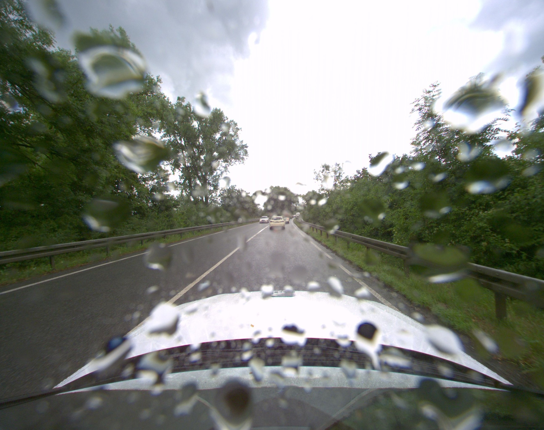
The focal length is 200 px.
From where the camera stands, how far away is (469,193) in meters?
4.98

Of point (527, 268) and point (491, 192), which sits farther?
point (491, 192)

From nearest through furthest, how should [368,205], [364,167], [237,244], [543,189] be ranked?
[543,189] → [368,205] → [237,244] → [364,167]

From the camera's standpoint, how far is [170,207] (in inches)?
762

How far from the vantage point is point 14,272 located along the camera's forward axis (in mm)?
5658

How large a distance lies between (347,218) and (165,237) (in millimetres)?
12456

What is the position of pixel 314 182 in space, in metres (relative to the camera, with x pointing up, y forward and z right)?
(5.85, 38.12, 7.29)

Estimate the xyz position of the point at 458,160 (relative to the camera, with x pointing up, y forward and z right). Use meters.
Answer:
(1.30, 5.08, 4.56)

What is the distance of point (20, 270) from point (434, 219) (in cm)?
1183

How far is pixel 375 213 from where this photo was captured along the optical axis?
9.56 m

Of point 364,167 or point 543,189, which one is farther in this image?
point 364,167

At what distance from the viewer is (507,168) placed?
5.05 m

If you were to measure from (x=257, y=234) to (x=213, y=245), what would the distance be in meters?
6.08

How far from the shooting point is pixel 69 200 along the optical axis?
11425mm

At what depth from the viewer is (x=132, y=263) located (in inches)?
262

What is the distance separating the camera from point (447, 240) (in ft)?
17.4

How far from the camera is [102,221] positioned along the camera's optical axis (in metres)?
11.2

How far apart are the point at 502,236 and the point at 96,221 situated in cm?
1699

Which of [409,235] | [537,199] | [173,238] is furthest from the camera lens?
[173,238]

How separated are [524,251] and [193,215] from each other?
2254cm

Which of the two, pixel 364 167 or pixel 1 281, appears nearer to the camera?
pixel 1 281

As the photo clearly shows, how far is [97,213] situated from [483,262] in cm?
1778

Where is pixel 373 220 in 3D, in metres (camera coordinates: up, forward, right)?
(-0.30, 9.76, 4.70)
